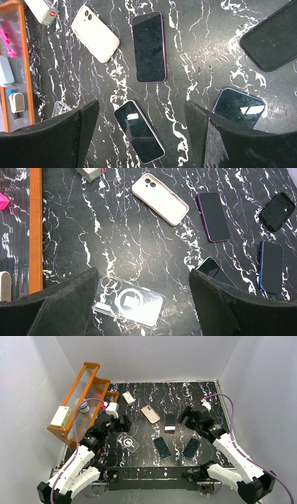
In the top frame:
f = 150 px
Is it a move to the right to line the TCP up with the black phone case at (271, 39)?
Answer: yes
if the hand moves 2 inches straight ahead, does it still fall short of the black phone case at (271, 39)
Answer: yes
